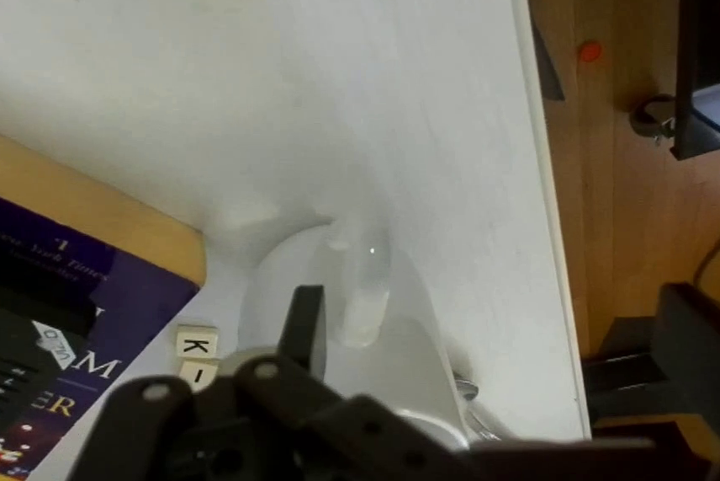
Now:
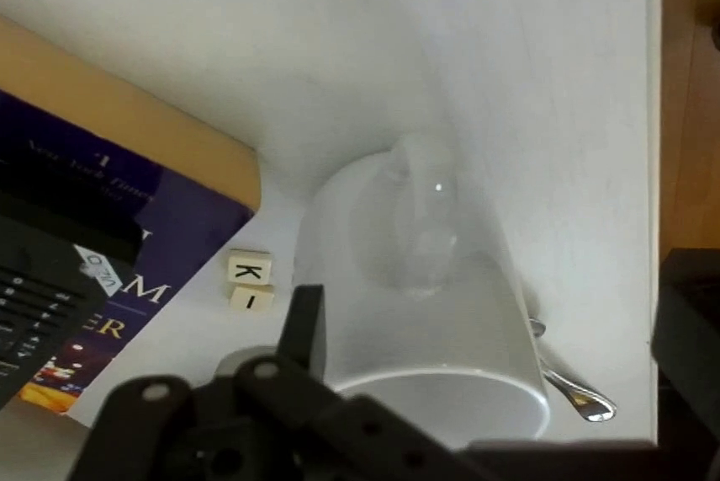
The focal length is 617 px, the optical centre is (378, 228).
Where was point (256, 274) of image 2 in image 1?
[204, 348]
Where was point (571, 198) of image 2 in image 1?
[488, 267]
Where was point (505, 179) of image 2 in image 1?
[427, 252]
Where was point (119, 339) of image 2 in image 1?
[68, 417]
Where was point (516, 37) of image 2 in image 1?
[425, 132]
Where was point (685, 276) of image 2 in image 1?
[630, 345]
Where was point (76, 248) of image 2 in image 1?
[34, 324]
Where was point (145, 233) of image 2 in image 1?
[99, 310]
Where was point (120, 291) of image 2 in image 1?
[72, 366]
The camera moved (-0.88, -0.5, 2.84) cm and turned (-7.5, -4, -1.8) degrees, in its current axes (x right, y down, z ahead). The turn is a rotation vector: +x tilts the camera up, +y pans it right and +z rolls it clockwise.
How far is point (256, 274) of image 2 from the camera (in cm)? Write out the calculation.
Same point in image 1: (204, 348)
Lens distortion: small
With the camera's turn undone = (204, 348) rotated by (7.5, 4, 1.8) degrees = (250, 260)
Disparity in y = 260 − 274 = -14 px
Pixels from centre = 260 − 228 = 32 px
Depth = (focal length × move down − pixels from centre × move ahead) ÷ disparity = (617 × (-0.5) − 32 × 2.84) ÷ (-14) = (-308.5 − 90.88) ÷ (-14) = -399.38 ÷ (-14) = 28.5 cm
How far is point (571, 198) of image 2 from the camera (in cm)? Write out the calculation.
Same point in image 1: (488, 267)
Lens distortion: small
With the camera's turn undone = (488, 267) rotated by (7.5, 4, 1.8) degrees = (533, 190)
Disparity in x = 533 − 571 = -38 px
Pixels from centre = 533 − 378 = 155 px
Depth = (focal length × move right − pixels from centre × move ahead) ÷ disparity = (617 × (-0.88) − 155 × 2.84) ÷ (-38) = (-542.96 − 440.2) ÷ (-38) = -983.16 ÷ (-38) = 25.9 cm
